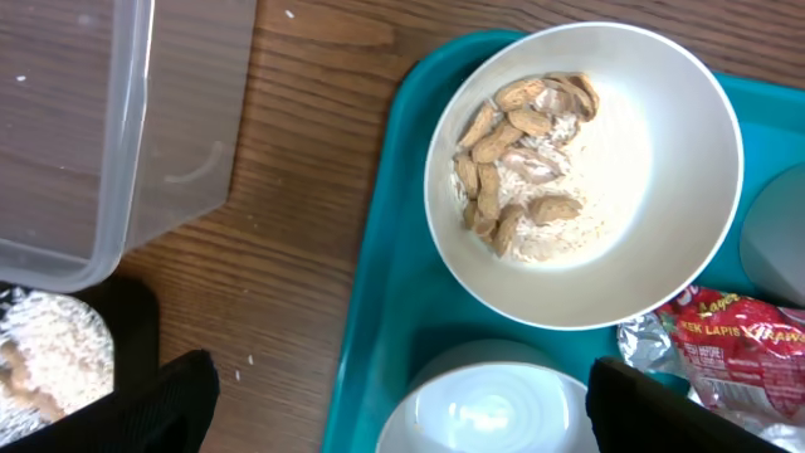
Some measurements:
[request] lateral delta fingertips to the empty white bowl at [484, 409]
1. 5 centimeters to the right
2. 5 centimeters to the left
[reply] 1
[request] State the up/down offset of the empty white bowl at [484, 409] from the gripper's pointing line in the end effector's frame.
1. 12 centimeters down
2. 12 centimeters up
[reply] 1
